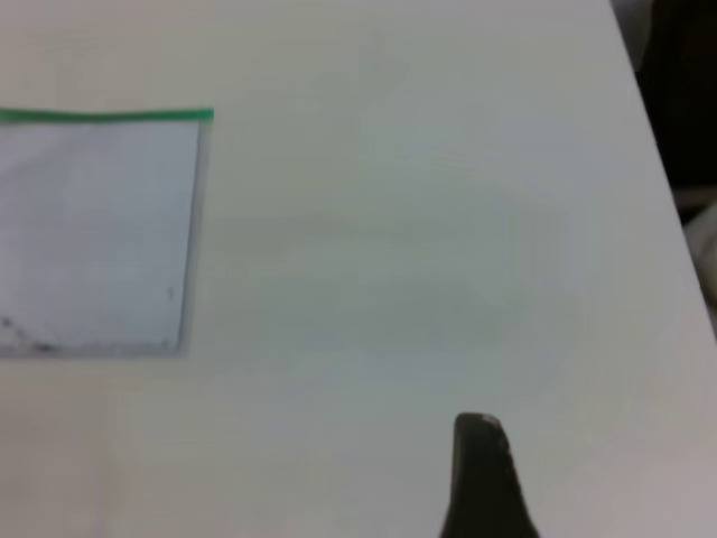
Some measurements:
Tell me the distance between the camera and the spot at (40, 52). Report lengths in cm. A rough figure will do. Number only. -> 64
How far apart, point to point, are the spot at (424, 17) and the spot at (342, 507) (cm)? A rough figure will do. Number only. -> 46
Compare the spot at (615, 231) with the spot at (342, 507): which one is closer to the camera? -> spot at (342, 507)
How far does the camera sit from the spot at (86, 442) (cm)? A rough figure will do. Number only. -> 48
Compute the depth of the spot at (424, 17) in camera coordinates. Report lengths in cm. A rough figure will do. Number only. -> 66
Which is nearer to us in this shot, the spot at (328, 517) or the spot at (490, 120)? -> spot at (328, 517)
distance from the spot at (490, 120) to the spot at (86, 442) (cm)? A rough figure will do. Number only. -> 42
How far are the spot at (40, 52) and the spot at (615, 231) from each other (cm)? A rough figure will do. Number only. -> 54
